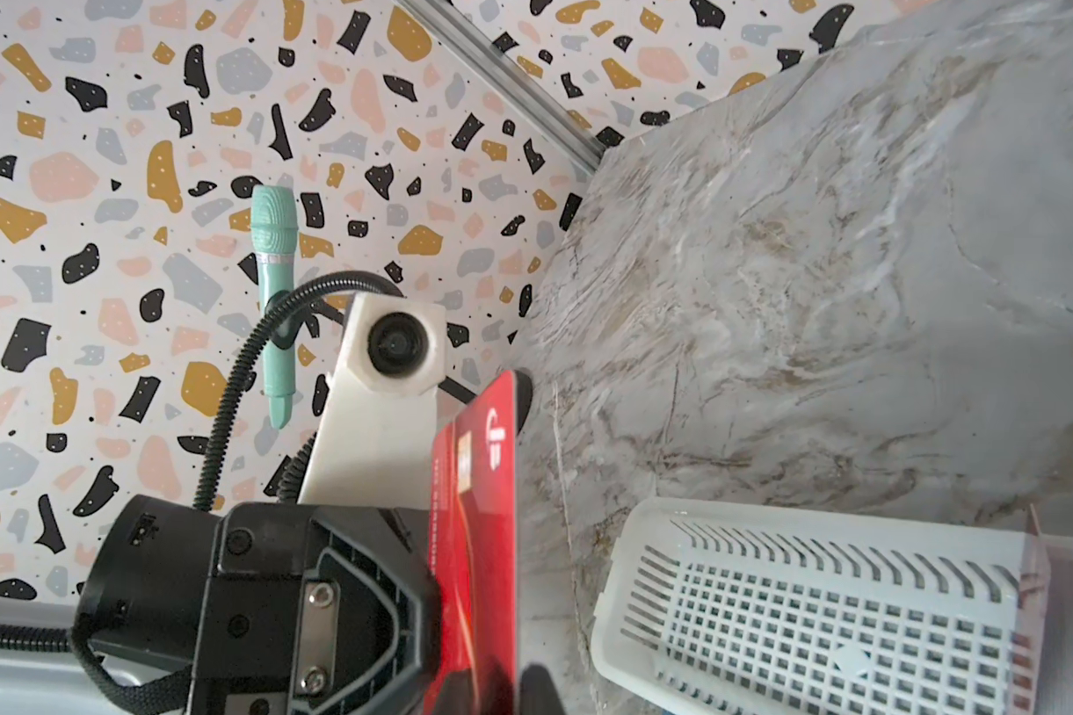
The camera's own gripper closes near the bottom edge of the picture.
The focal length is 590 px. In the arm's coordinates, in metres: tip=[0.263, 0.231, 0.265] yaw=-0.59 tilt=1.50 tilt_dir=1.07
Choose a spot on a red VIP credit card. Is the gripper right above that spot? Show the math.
Red VIP credit card: at (469, 558)
Spot straight below the gripper: below the image
Error right in the image ≈ 0.001 m
Error up in the image ≈ 0.024 m
Image right, in the arm's axes = (cos(yaw), sin(yaw)) = (cos(-0.59), sin(-0.59)) = (0.831, -0.556)
Image up, in the arm's axes = (-sin(yaw), cos(yaw)) = (0.556, 0.831)
Move = error right × image right + error up × image up = 0.001 × (0.831, -0.556) + 0.024 × (0.556, 0.831) = (0.014, 0.019) m
Target = tip + move = (0.263, 0.231) + (0.014, 0.019) = (0.277, 0.250) m
Distance to move = √(0.014² + 0.019²) = 0.024 m
Lined up (within 0.02 m)? 0.024 ≥ 0.02, so no
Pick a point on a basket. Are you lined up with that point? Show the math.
Basket: at (838, 639)
Spot straight below the gripper: below the image
Error right in the image ≈ -0.023 m
Error up in the image ≈ 0.121 m
Image right, in the arm's axes = (cos(yaw), sin(yaw)) = (cos(-0.59), sin(-0.59)) = (0.831, -0.556)
Image up, in the arm's axes = (-sin(yaw), cos(yaw)) = (0.556, 0.831)
Move = error right × image right + error up × image up = -0.023 × (0.831, -0.556) + 0.121 × (0.556, 0.831) = (0.048, 0.113) m
Target = tip + move = (0.263, 0.231) + (0.048, 0.113) = (0.311, 0.344) m
Distance to move = √(0.048² + 0.113²) = 0.123 m
Lined up (within 0.02 m)? 0.123 ≥ 0.02, so no
